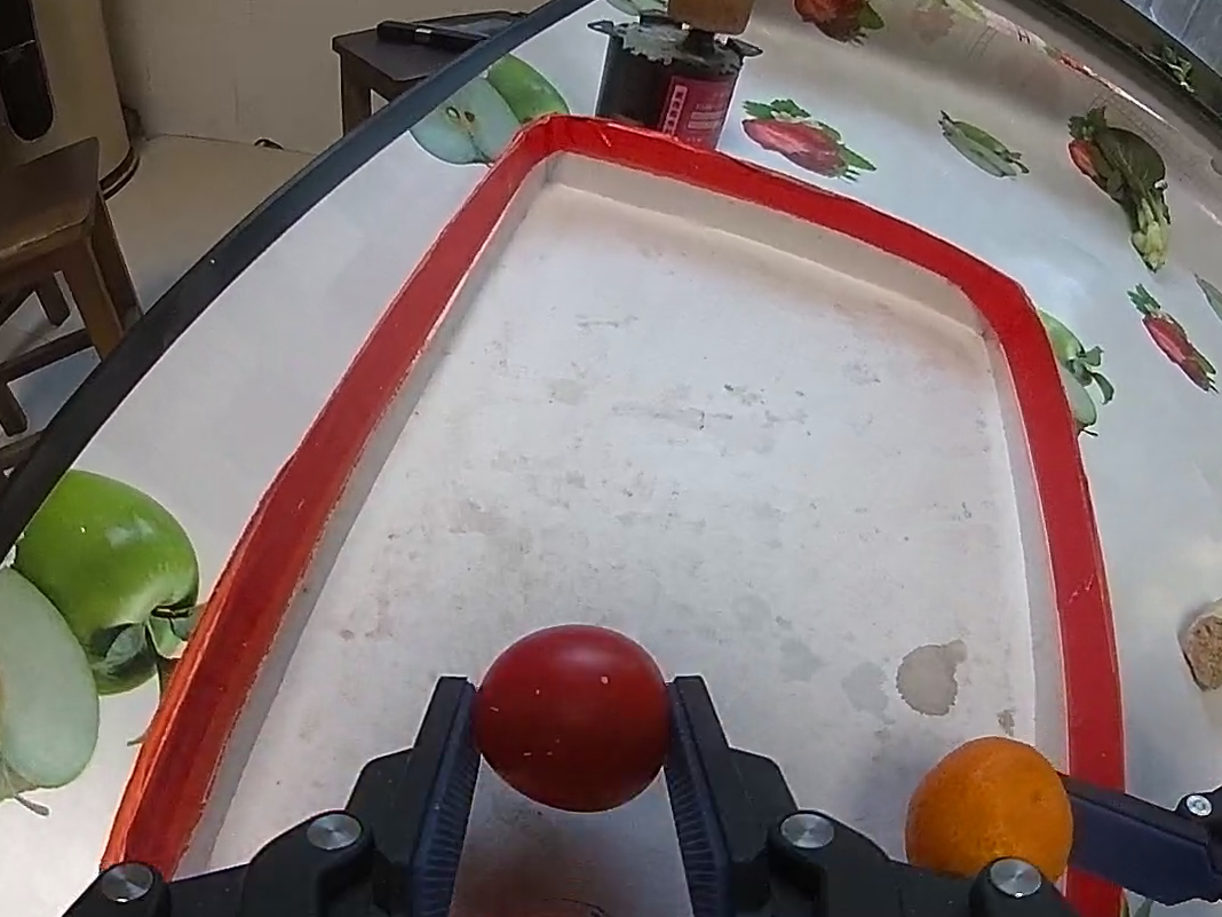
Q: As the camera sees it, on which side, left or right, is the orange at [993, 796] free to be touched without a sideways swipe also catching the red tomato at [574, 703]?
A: Right
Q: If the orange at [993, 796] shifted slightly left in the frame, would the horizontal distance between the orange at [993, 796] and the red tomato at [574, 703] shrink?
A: Yes
